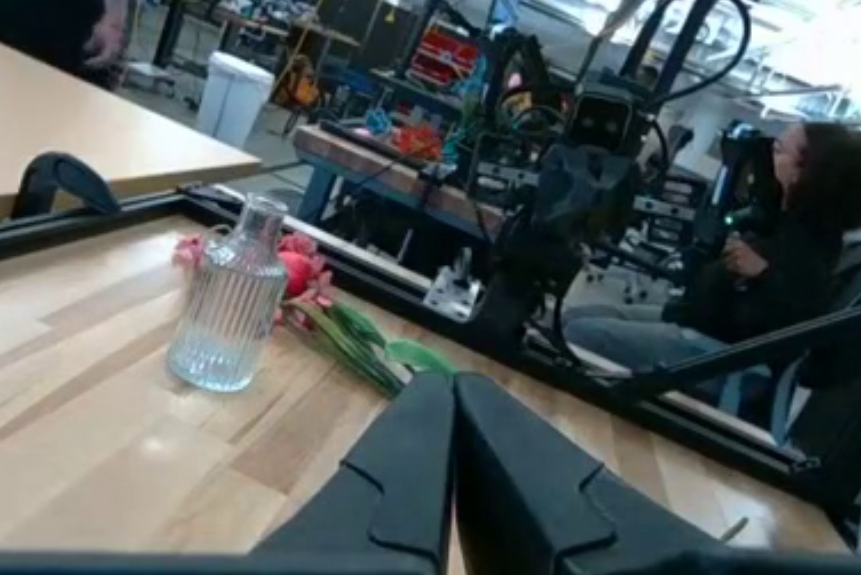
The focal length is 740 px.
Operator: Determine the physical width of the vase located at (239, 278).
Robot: 5.6 centimetres.
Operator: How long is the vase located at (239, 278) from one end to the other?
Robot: 13.2 centimetres.
